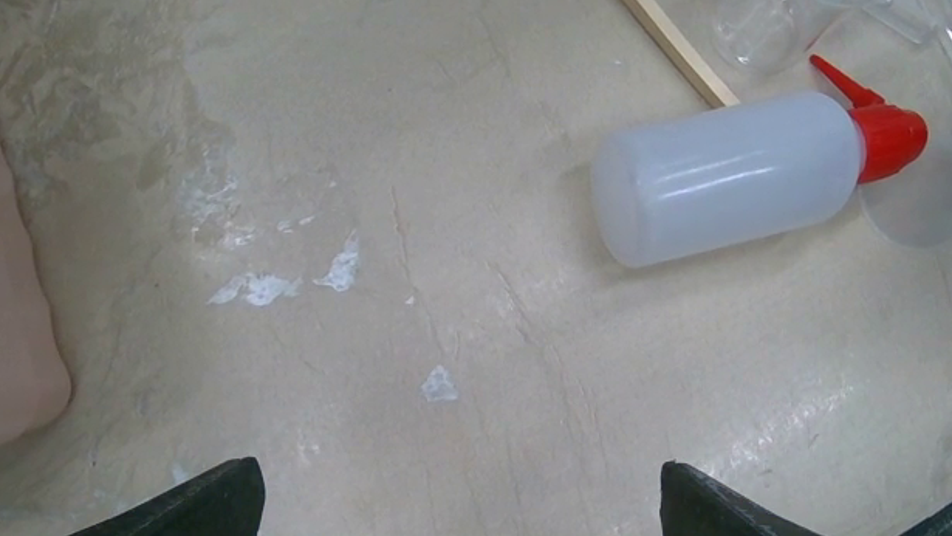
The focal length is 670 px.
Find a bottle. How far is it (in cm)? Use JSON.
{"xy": [717, 180], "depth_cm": 27.2}
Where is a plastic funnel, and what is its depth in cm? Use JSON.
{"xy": [918, 205], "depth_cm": 33.8}
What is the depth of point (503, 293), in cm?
31.7
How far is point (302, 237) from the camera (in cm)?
30.8
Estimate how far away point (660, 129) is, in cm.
27.8
